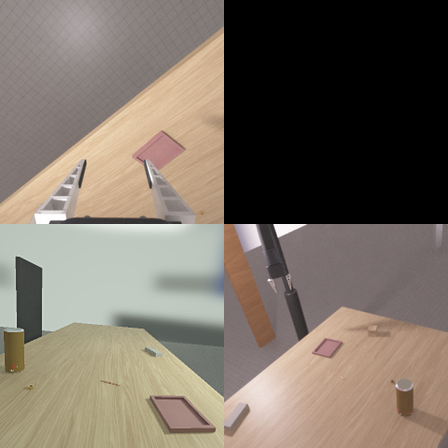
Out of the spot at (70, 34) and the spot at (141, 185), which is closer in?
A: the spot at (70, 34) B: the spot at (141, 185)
B: the spot at (141, 185)
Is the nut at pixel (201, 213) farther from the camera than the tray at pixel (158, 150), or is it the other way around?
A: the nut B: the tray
A: the nut
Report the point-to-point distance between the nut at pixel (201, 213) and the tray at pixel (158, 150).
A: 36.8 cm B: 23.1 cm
A: 36.8 cm
